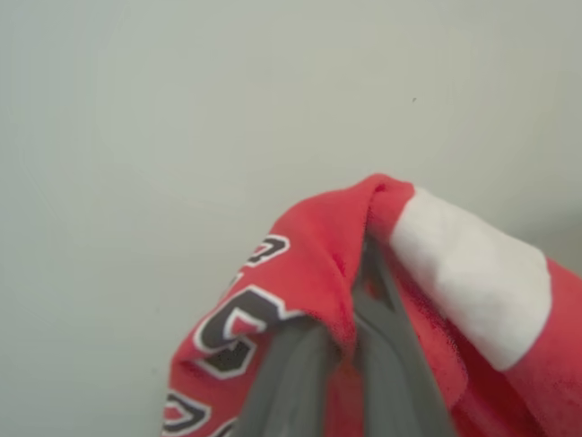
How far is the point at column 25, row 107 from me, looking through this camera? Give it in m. 0.393 m
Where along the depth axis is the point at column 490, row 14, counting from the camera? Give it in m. 0.566 m
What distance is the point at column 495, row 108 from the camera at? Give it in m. 0.617 m
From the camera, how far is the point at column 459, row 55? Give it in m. 0.564 m
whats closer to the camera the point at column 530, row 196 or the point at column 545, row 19 the point at column 545, row 19
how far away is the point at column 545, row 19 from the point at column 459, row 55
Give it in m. 0.162 m
